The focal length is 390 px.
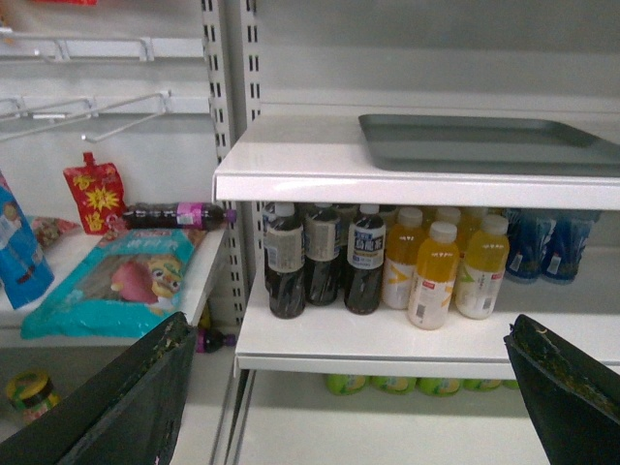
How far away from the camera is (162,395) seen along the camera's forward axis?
0.082 m

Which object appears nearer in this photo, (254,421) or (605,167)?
(605,167)

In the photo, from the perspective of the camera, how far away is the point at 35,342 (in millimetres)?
586

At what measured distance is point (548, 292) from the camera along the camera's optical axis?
0.773 metres

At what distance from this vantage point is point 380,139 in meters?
0.599

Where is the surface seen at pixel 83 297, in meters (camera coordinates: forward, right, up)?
(0.576, -0.345, -0.087)

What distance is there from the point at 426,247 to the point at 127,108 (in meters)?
0.616

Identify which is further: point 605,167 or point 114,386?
point 605,167

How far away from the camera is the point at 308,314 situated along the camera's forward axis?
0.704 meters

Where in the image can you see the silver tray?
(489, 144)

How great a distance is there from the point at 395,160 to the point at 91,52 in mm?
595

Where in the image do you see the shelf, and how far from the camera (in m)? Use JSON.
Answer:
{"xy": [407, 189], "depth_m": 0.470}

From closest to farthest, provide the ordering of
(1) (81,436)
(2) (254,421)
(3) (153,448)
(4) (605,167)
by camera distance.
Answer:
(1) (81,436) → (3) (153,448) → (4) (605,167) → (2) (254,421)

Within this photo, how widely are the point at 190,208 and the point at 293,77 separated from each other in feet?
1.133

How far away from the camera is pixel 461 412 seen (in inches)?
32.42

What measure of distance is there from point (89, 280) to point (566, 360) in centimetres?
67.8

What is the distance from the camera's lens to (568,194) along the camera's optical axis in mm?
471

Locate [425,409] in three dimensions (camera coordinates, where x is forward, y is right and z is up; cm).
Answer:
(83.0, 23.5, -36.5)

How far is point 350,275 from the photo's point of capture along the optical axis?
675 mm
